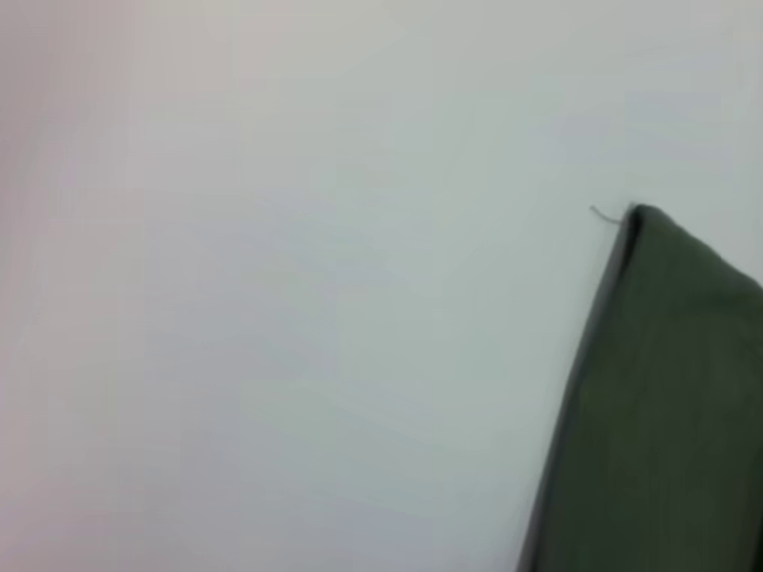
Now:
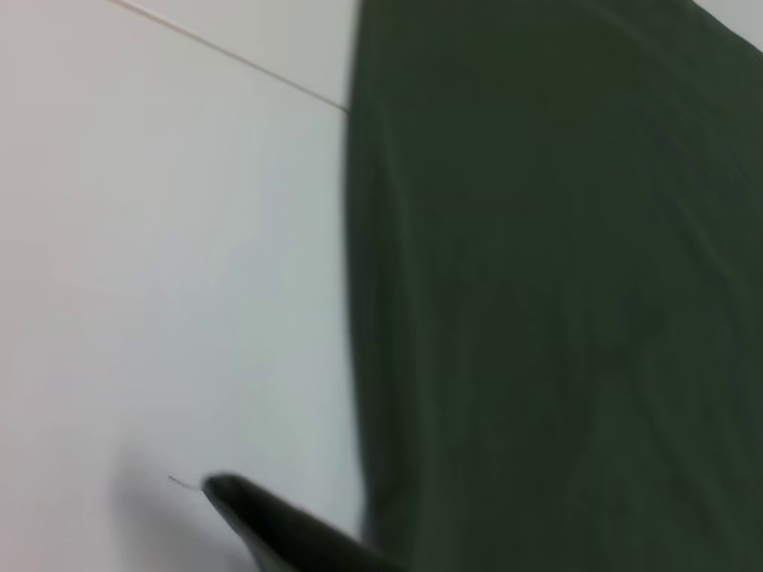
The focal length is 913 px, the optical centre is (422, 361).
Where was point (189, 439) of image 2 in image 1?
[689, 82]
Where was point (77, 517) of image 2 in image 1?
[604, 95]
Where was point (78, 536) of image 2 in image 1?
[603, 113]
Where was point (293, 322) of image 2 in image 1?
out of view
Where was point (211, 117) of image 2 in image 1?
out of view
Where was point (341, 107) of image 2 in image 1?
out of view
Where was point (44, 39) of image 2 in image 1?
out of view
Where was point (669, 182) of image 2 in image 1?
out of view
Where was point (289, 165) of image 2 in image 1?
out of view
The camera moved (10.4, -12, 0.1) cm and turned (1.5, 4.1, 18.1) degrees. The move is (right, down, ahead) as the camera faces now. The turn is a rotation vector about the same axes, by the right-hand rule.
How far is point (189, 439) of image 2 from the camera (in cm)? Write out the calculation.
Same point in image 1: (689, 82)
Lens distortion: small
Corrected for the turn = (689, 82) rotated by (-1.5, -4.1, -18.1) degrees = (525, 54)
Disparity in y = 54 - 439 = -385 px
Pixels from centre = 54 - 361 = -307 px
Depth = (focal length * move down - pixels from centre * move ahead) / disparity = (913 * (-12) - (-307) * 0.1) / (-385) = (-10956 - (-30.7)) / (-385) = -10925.3 / (-385) = 28.4 cm
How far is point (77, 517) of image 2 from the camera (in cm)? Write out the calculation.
Same point in image 1: (604, 95)
Lens distortion: small
Corrected for the turn = (604, 95) rotated by (-1.5, -4.1, -18.1) degrees = (451, 90)
Disparity in y = 90 - 517 = -427 px
Pixels from centre = 90 - 361 = -271 px
Depth = (focal length * move down - pixels from centre * move ahead) / disparity = (913 * (-12) - (-271) * 0.1) / (-427) = (-10956 - (-27.1)) / (-427) = -10928.9 / (-427) = 25.6 cm
